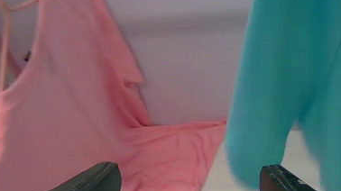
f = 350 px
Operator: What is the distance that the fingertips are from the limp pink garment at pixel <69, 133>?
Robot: 359 millimetres away.
